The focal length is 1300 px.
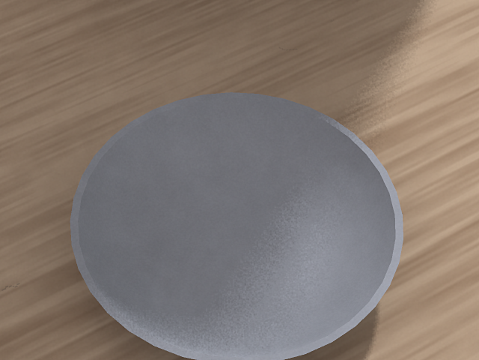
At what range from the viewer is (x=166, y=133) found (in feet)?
1.754

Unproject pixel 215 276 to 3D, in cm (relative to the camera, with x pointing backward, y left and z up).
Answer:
(-50.8, 0.9, -3.8)

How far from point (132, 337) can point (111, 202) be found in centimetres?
5.6

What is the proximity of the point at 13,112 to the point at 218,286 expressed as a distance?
0.126m

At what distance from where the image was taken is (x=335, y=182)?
0.529 m

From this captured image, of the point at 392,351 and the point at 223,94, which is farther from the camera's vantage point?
the point at 223,94

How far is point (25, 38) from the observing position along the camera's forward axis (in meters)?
0.588

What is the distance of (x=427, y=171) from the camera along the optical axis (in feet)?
1.798

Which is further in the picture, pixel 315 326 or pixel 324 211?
pixel 324 211

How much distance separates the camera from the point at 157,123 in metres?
0.532

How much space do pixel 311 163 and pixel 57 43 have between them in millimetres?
135

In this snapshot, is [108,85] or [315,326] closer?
[315,326]

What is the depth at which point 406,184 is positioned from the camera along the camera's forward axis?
54.4 cm

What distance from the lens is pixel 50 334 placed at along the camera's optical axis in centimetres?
49.5

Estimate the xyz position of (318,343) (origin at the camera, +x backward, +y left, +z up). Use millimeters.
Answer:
(-468, -28, -59)

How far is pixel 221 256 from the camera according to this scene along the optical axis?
1.687 ft

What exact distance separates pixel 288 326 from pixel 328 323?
1.6 cm
